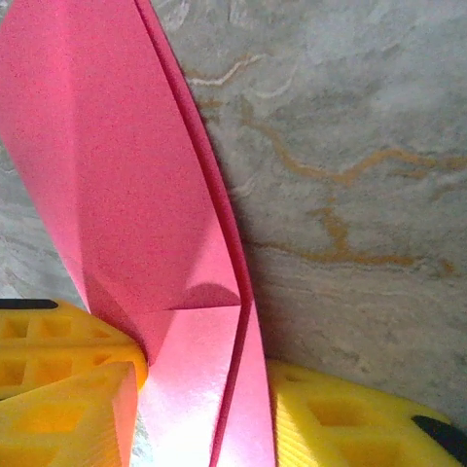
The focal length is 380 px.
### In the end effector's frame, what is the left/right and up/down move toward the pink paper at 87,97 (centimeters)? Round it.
3 centimeters left; 6 centimeters up

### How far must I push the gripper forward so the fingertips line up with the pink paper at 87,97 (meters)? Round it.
0.04 meters

